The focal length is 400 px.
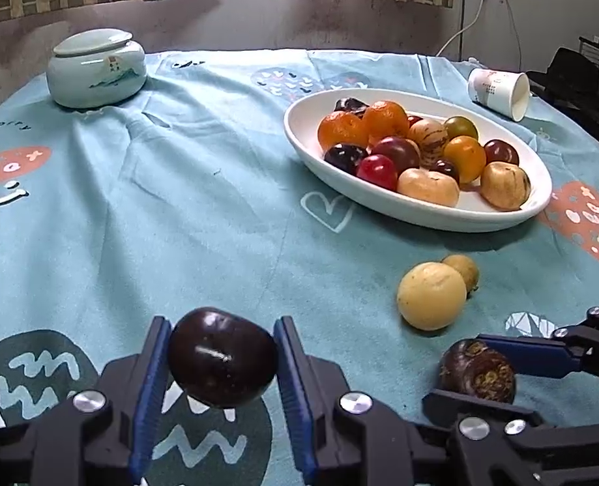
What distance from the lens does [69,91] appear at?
0.407 meters

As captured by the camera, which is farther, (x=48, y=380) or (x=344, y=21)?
(x=344, y=21)

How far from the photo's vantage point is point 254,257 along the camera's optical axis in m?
0.250

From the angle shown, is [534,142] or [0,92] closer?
[534,142]

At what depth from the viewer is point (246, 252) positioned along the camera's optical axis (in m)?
0.253

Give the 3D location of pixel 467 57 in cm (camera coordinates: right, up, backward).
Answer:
(58.4, 59.2, -115.0)

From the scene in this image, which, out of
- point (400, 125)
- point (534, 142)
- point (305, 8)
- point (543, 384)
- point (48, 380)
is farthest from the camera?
point (305, 8)

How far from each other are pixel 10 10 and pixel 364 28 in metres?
1.036

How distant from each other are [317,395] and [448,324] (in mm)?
148

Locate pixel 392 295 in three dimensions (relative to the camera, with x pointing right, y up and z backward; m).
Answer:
(0.056, -0.031, -0.235)

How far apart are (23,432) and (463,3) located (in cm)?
140.5

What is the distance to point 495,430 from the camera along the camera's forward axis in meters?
0.073

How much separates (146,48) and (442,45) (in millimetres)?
919

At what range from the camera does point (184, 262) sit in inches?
9.39

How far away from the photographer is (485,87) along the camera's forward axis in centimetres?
51.6

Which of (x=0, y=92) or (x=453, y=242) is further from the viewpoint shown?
(x=0, y=92)

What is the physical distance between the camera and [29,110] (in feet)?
1.350

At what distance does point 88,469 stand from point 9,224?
257 millimetres

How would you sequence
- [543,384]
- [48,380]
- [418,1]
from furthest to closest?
[418,1] > [543,384] > [48,380]

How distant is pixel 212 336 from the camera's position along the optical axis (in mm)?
107

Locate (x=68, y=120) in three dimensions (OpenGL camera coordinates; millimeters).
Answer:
(-269, 147, -402)

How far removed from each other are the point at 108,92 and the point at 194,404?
40.9 cm

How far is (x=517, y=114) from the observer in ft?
1.700
